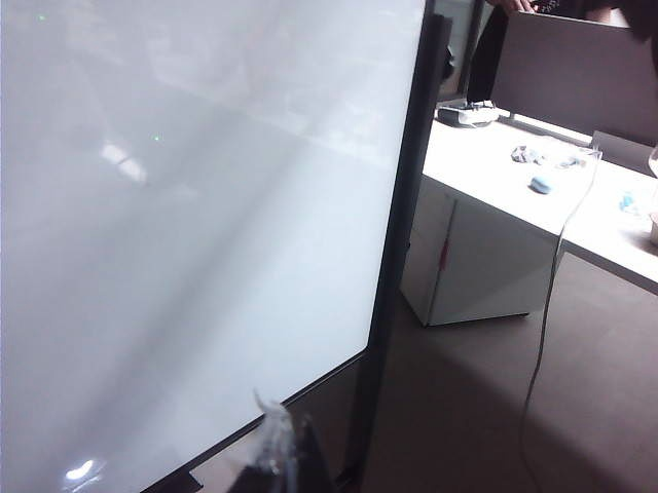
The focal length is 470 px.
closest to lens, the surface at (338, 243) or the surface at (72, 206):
surface at (72, 206)
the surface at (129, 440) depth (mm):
468
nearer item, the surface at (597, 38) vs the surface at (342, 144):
surface at (342, 144)
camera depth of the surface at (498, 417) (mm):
1521
